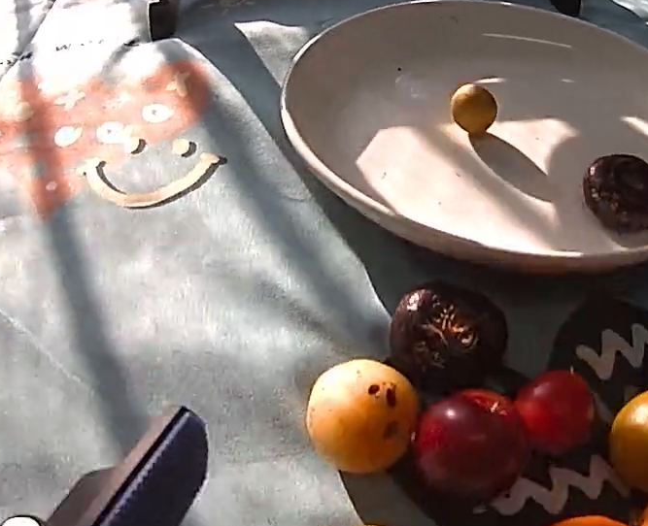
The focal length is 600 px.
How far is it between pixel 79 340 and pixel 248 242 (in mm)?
91

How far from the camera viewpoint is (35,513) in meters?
0.194

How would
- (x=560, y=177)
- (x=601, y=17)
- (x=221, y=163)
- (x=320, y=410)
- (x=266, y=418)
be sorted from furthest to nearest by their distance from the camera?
1. (x=601, y=17)
2. (x=221, y=163)
3. (x=560, y=177)
4. (x=266, y=418)
5. (x=320, y=410)

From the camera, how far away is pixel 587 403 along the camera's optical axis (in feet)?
0.642

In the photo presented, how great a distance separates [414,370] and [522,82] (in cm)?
23.5

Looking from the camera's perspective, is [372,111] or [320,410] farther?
[372,111]

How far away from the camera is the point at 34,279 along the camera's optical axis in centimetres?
26.4

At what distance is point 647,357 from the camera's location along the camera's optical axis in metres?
0.227

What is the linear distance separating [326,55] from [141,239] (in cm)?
15.8

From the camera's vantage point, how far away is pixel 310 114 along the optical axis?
313 mm

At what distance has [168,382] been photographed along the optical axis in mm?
231

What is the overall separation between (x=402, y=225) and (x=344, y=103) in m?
0.130

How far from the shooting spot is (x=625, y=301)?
24.8 centimetres

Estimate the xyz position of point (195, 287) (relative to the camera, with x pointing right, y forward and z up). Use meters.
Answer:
(-0.057, 0.263, -0.011)

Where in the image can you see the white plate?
[335,159]

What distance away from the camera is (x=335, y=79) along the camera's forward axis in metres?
0.345

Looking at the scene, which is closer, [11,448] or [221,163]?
[11,448]

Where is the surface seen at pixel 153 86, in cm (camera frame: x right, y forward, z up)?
(-11.4, 36.8, 11.2)
